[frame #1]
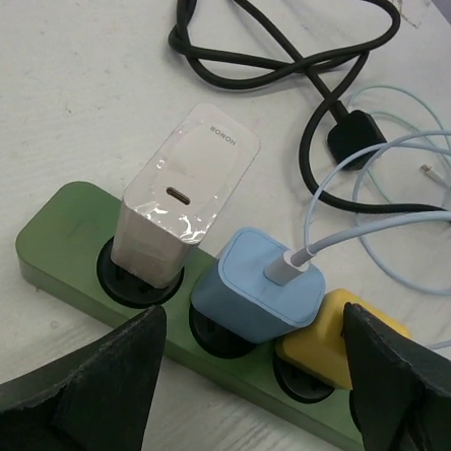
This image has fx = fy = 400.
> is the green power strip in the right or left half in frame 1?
Left.
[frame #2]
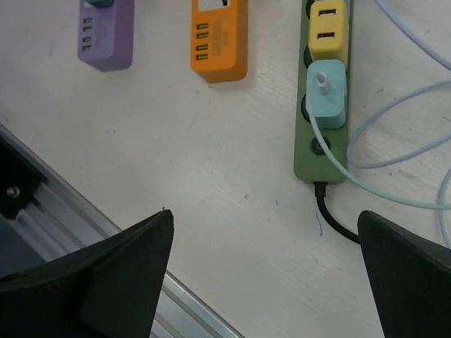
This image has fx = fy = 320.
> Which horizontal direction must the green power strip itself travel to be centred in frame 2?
Left.
